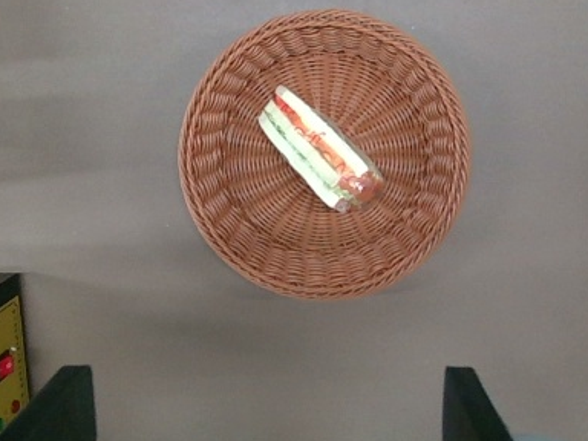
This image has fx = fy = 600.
**Question:** Is it more than 30 cm from the camera to point (455, 349)? (Y/N)
**Answer:** Y.

**Question:** How far would I have to move to get from point (178, 40) to point (9, 352) in a straight line, in cm?
**Answer:** 36.7

**Question:** For this image, is point (377, 184) less than 30 cm away from the camera? (Y/N)
**Answer:** N.

**Question:** Distance from camera to point (178, 40): does it exceed 30 cm? (Y/N)
**Answer:** Y.

**Question:** Depth reading at point (231, 146), in cm?
**Answer:** 59.8

**Question:** Point (509, 184) to point (455, 349), how far, in cm?
**Answer:** 19.7

**Question:** What is the distance between the camera and point (9, 352), in cm?
**Answer:** 63.4

**Question:** How far away does point (509, 184) sit from the point where this was shot, in cm?
**Answer:** 62.2

